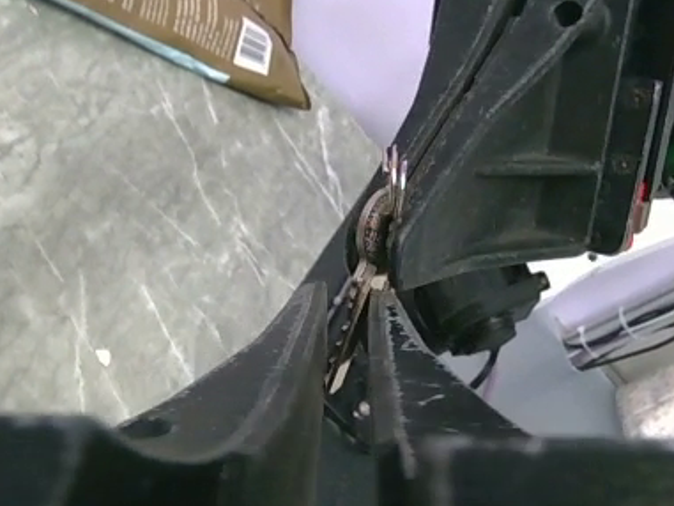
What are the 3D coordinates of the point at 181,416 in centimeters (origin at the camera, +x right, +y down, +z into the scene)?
(-1.8, 1.9, 8.1)

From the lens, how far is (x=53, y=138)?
455 millimetres

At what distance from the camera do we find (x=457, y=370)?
2.084 feet

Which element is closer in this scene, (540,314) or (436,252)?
(436,252)

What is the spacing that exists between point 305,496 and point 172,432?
0.048 meters

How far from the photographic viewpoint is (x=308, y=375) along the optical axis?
11.5cm

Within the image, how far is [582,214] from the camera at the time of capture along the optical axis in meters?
0.185

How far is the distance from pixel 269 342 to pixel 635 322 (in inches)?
29.96

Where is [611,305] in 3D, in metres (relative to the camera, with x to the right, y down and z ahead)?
(0.323, 0.061, 0.798)

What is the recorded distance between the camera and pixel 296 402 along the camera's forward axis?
101 millimetres

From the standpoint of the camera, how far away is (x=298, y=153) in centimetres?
64.1

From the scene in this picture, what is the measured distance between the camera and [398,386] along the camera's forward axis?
0.300ft

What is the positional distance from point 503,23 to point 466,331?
1.101ft

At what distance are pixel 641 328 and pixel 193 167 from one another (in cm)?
54.0

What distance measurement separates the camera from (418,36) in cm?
72.4

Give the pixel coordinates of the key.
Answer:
[358,303]

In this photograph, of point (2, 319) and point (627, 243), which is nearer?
point (627, 243)

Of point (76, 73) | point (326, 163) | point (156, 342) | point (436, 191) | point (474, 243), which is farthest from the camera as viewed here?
point (326, 163)
